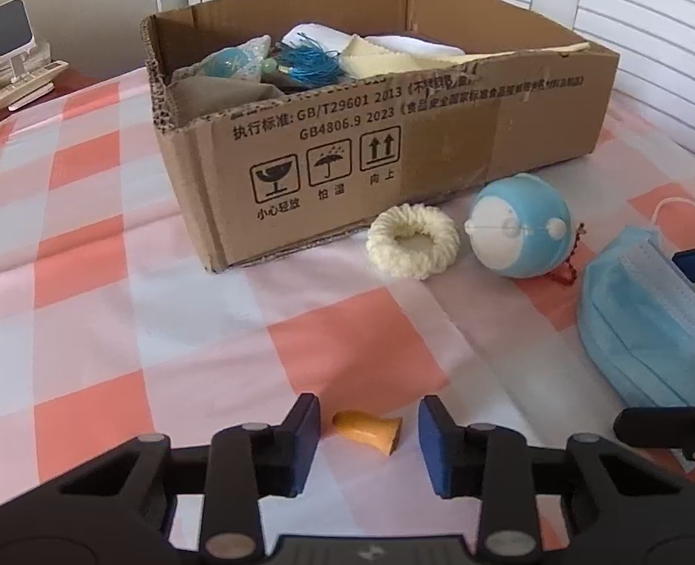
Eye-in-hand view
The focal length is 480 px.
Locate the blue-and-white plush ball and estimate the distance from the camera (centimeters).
(519, 229), 17.9 centimeters
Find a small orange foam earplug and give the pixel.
(367, 429)
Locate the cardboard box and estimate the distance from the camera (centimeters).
(376, 138), 19.5 centimeters
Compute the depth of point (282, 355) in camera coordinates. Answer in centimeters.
18.3 centimeters
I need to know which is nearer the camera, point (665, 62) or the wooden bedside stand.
Can't see any wooden bedside stand
